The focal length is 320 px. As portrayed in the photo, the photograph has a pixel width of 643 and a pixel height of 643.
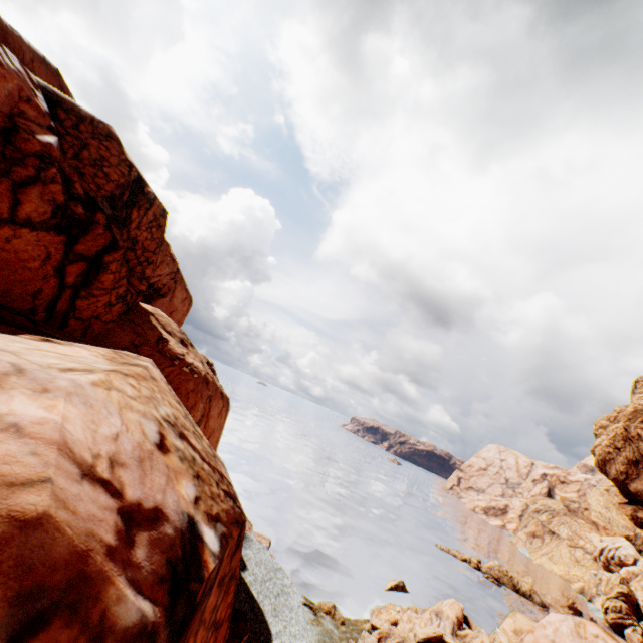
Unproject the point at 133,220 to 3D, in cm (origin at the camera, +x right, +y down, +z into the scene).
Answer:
(-860, -461, 1468)

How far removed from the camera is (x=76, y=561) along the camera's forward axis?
2.85 m

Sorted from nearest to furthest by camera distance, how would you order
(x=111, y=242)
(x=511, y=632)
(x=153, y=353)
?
(x=111, y=242), (x=153, y=353), (x=511, y=632)

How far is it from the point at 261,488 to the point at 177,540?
52896mm

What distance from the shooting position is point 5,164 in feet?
28.3

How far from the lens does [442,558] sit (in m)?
54.5

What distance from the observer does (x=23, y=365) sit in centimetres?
467

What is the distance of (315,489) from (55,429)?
66.7m

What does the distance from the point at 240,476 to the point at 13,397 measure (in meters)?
54.9

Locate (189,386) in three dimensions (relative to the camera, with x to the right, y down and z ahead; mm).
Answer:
(-7089, 3477, 17250)

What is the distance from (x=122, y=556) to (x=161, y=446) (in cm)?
233

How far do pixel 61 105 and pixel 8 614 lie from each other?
48.6 feet

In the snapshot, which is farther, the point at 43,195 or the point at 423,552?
the point at 423,552

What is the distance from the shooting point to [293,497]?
53094 mm

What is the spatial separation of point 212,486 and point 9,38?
2967cm

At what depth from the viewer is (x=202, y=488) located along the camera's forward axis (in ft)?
18.7

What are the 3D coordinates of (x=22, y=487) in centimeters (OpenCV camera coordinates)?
(-269, 150, 290)

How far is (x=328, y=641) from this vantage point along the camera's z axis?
23859mm

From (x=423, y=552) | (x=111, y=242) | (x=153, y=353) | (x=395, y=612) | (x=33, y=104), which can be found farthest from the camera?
(x=423, y=552)

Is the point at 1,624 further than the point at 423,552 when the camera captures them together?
No

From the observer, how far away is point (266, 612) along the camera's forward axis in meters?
23.2

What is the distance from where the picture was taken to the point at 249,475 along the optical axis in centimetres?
5450

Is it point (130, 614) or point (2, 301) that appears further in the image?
point (2, 301)
